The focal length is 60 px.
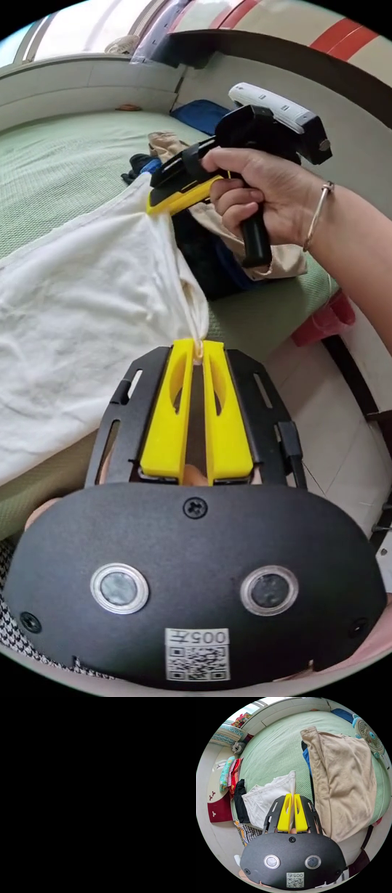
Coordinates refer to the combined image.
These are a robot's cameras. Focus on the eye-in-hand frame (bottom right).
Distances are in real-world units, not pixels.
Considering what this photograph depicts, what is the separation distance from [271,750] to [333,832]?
574mm

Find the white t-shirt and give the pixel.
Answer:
(263, 797)

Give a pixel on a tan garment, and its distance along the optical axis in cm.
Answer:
[342,782], 10.7 cm

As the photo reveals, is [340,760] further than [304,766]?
No

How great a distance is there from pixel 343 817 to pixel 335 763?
0.137 metres

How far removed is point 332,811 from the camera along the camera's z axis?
0.122 metres

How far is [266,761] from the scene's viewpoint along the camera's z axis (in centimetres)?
34.7

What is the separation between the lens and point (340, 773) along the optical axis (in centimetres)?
10.6

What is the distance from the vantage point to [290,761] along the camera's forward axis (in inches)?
10.95

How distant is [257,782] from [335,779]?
1.527ft

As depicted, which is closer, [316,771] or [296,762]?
[316,771]

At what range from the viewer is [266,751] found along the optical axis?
358mm

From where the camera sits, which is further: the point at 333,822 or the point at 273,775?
the point at 273,775

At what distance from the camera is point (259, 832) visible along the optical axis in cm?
76.5

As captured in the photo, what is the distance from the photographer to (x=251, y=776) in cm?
40.6

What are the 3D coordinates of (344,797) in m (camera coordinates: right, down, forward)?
(0.127, 0.003, 0.112)

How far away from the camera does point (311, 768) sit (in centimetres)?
14.1

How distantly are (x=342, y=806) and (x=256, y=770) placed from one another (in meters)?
0.577

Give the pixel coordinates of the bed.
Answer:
(278, 746)

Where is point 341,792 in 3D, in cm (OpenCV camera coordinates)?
(11.3, -1.0, 11.2)

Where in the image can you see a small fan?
[369,736]
